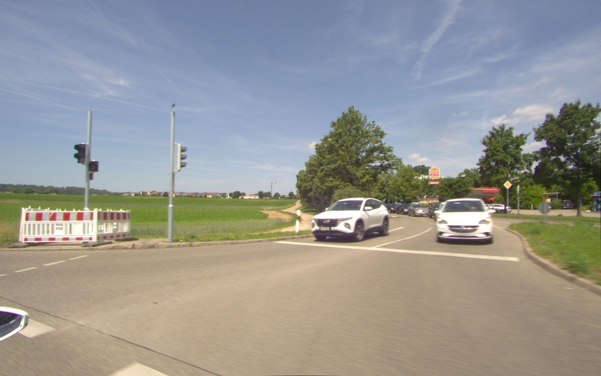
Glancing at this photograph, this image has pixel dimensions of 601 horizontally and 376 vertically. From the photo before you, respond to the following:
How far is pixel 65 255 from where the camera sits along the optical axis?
8.30 m

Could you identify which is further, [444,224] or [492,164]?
[492,164]

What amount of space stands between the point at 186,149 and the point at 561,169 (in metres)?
39.1

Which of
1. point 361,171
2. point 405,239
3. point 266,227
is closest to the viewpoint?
point 405,239

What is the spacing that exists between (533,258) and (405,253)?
9.38 ft

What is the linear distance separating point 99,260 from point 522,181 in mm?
44576

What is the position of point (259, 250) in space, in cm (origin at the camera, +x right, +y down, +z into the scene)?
(-125, 166, 931)

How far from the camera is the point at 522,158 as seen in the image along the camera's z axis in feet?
128

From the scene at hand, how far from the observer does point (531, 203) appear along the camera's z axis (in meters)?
64.5

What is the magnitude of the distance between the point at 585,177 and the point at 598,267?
34.3 m

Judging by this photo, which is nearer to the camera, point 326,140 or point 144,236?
point 144,236

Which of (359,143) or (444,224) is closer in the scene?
(444,224)

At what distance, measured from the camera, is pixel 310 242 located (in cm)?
1157

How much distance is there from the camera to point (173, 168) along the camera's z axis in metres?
10.5

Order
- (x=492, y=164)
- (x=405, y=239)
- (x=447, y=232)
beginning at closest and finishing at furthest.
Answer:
1. (x=447, y=232)
2. (x=405, y=239)
3. (x=492, y=164)

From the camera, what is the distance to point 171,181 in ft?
34.2

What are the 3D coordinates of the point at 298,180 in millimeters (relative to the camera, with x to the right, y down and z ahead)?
(-479, -2848, 66154)

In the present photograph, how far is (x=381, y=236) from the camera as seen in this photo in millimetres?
13682

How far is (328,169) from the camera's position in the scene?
2973 centimetres

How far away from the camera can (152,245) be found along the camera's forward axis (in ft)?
31.2

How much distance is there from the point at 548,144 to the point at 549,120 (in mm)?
4101

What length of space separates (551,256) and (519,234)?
6283mm

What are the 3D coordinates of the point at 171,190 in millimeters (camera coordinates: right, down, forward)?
(-4326, -93, 10260)
